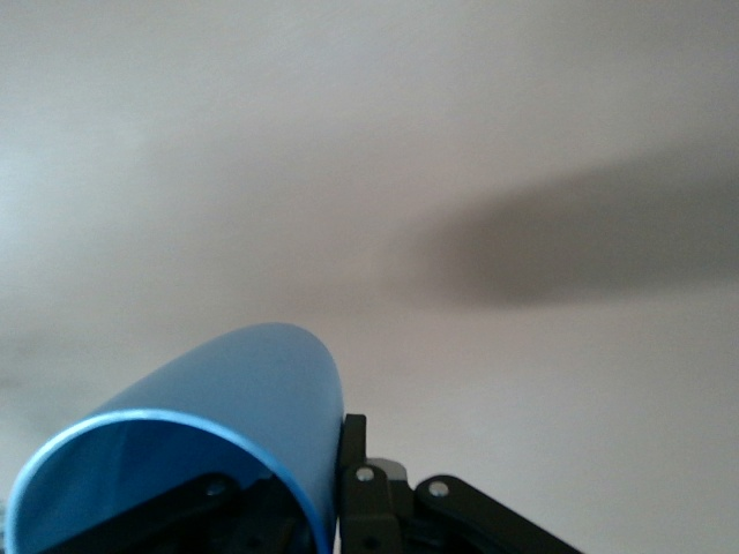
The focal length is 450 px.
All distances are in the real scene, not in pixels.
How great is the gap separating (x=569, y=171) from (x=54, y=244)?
451mm

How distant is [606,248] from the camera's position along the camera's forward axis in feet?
0.816

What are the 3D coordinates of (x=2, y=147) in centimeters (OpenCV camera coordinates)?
(-31.2, -11.1, 37.4)

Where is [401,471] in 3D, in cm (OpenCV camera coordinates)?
(0.9, 5.8, 13.4)

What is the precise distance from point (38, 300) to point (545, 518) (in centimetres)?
56.7

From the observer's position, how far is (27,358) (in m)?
0.585

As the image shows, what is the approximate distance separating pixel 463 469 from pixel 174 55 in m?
0.387

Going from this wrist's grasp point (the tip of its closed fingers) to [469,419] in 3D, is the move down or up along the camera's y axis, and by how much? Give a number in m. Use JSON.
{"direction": "down", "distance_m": 0.054}

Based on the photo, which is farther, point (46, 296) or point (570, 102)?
point (46, 296)

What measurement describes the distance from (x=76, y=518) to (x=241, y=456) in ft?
0.197

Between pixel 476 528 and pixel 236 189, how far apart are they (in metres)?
0.274

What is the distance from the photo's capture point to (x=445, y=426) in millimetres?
374

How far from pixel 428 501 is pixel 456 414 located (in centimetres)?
26.9

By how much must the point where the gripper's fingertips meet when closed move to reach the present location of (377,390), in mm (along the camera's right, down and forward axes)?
(15, 35, 214)

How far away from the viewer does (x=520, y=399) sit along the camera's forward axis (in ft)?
1.085

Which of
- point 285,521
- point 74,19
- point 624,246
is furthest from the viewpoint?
point 74,19

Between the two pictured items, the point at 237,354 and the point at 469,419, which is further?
the point at 469,419

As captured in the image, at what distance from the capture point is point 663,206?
0.226m

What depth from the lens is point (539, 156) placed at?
233 mm

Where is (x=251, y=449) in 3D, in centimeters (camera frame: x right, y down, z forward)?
(-2.8, 3.9, 10.2)

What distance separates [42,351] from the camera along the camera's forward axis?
558mm

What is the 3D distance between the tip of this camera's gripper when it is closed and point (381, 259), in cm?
16.0

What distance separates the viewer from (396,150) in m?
0.258

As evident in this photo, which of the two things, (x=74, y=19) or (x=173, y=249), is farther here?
(x=173, y=249)

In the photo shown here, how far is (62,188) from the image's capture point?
377mm

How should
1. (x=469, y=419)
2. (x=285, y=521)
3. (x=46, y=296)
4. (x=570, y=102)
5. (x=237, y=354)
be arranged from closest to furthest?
(x=285, y=521) < (x=237, y=354) < (x=570, y=102) < (x=469, y=419) < (x=46, y=296)

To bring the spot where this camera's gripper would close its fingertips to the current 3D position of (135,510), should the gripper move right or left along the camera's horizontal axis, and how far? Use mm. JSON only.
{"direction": "left", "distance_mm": 44}
